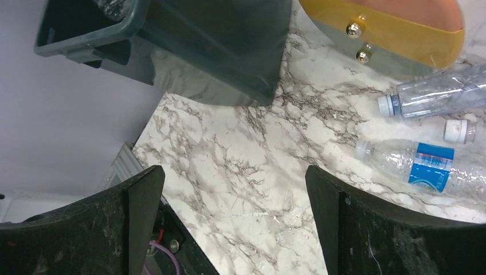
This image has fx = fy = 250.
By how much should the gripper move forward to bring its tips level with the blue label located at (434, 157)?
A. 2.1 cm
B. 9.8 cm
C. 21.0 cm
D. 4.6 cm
B.
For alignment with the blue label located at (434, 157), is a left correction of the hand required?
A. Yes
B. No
B.
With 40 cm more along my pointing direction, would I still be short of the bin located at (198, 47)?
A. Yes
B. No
B.
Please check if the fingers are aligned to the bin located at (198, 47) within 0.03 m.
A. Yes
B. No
B.
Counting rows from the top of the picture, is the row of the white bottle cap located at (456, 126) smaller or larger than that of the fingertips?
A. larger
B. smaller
B.
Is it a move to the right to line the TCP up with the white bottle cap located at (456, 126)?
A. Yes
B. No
A.
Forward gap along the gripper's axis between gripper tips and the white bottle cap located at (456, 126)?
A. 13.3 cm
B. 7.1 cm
A.
